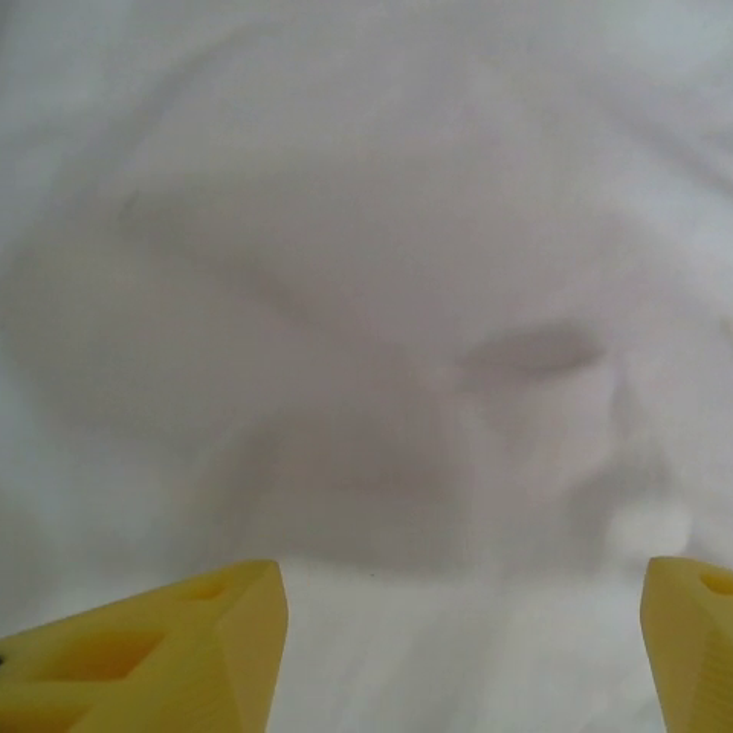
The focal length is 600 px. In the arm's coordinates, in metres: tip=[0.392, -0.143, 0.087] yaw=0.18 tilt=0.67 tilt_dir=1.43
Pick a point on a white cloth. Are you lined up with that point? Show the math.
White cloth: pixel (461, 306)
Spot straight below the gripper: (407, 547)
Error right in the image ≈ 0.015 m
Error up in the image ≈ 0.063 m
Image right, in the arm's axes = (cos(yaw), sin(yaw)) = (cos(0.18), sin(0.18)) = (0.984, 0.179)
Image up, in the arm's axes = (-sin(yaw), cos(yaw)) = (-0.179, 0.984)
Move = error right × image right + error up × image up = 0.015 × (0.984, 0.179) + 0.063 × (-0.179, 0.984) = (0.003, 0.065) m
New position = tip + move = (0.392, -0.143) + (0.003, 0.065) = (0.395, -0.078) m
Length of the move = √(0.003² + 0.065²) = 0.065 m
Lined up (within 0.02 m)? 0.065 ≥ 0.02, so no
